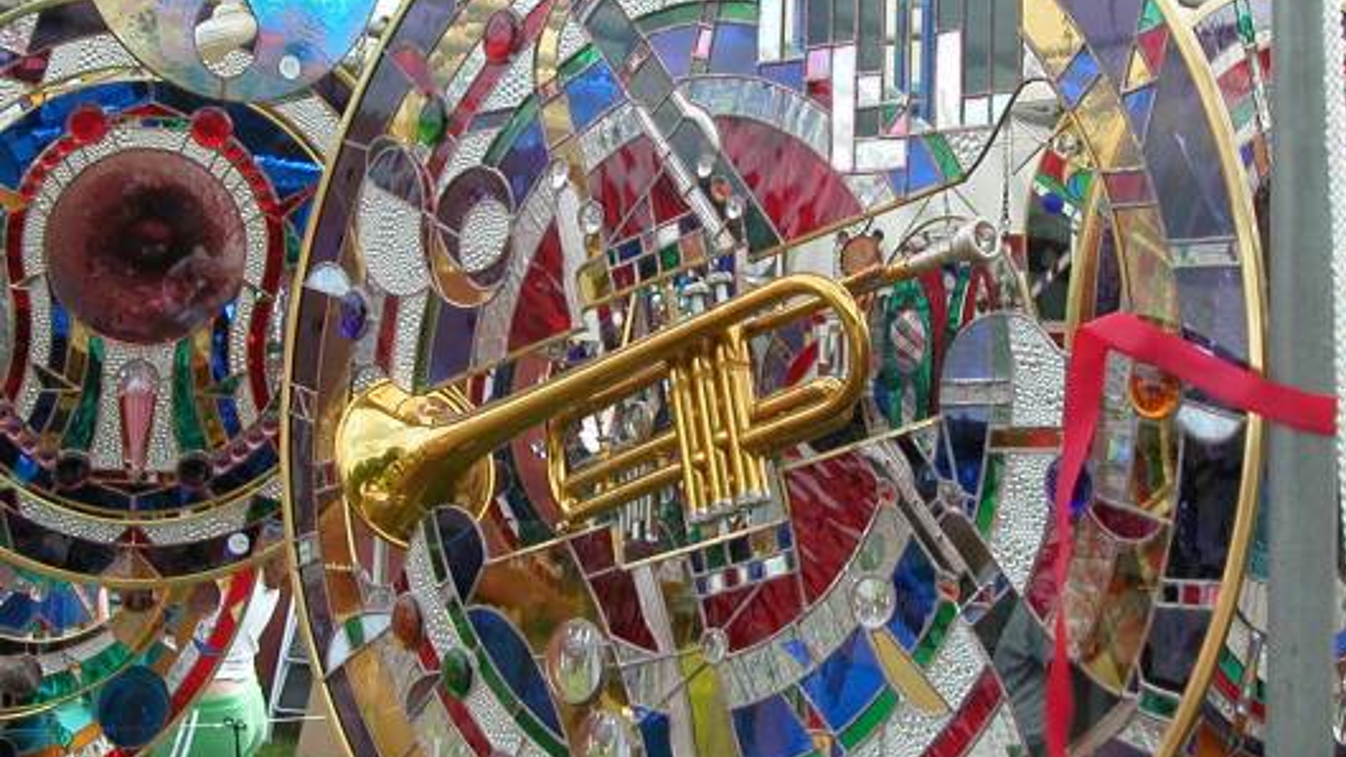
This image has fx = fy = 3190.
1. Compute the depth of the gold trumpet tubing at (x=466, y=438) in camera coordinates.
about 2.34 meters
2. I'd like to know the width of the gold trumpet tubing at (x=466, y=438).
about 0.11 meters
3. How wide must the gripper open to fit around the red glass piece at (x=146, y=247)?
about 0.19 meters
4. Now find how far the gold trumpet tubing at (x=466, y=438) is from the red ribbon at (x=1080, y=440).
about 0.56 meters
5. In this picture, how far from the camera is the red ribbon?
about 2.00 meters
